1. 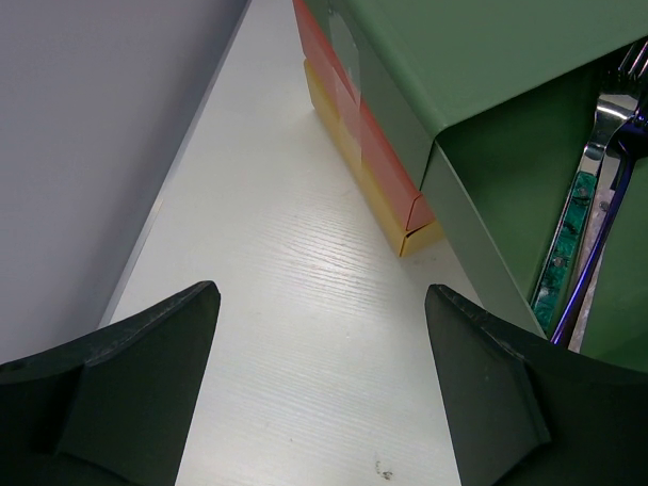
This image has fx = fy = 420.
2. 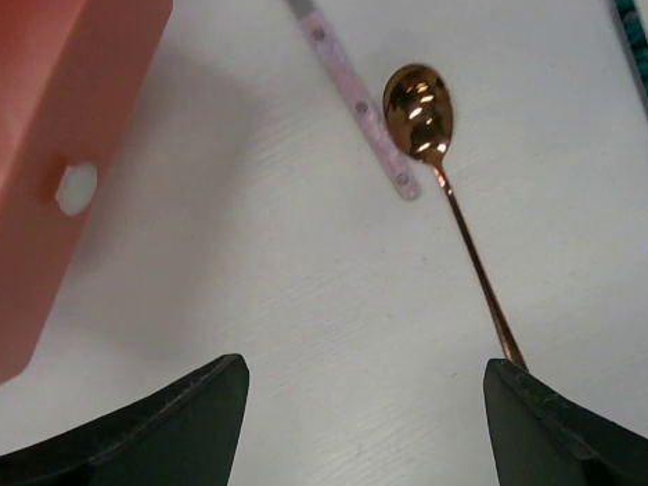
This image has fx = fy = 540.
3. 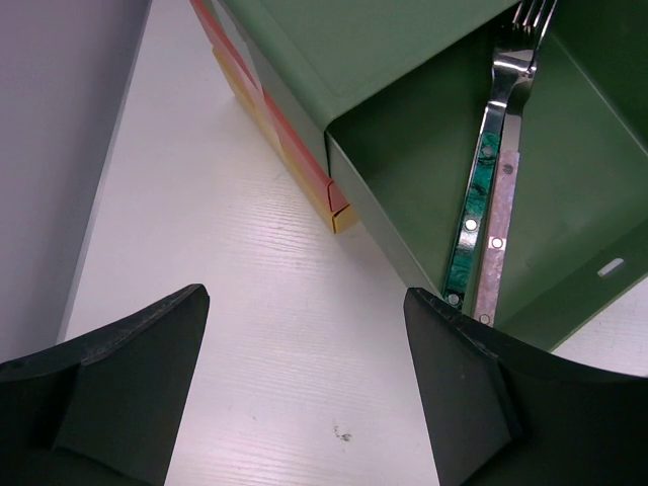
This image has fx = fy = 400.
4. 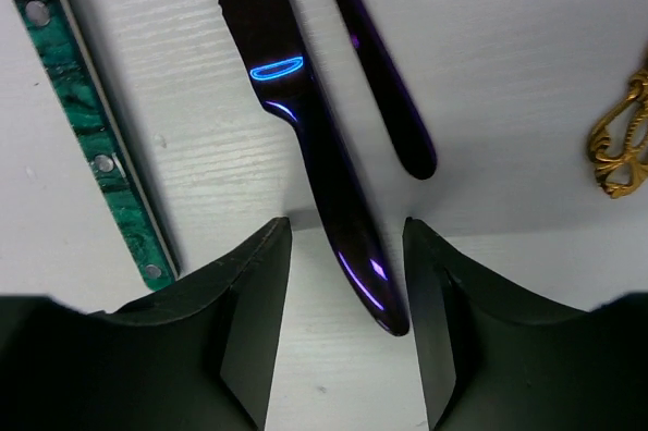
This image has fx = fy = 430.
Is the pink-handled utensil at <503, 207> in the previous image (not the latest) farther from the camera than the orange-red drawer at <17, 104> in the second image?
yes
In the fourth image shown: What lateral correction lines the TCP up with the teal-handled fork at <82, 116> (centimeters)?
left 7.9 cm
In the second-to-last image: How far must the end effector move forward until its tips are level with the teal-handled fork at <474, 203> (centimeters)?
~9.0 cm
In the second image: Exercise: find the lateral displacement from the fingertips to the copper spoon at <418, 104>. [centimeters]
right 2.3 cm
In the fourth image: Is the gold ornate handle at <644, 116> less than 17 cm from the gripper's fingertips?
yes
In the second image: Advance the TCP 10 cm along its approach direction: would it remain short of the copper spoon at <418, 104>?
yes
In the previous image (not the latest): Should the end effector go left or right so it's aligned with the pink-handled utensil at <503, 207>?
right
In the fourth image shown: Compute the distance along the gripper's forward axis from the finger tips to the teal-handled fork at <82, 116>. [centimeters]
~1.3 cm
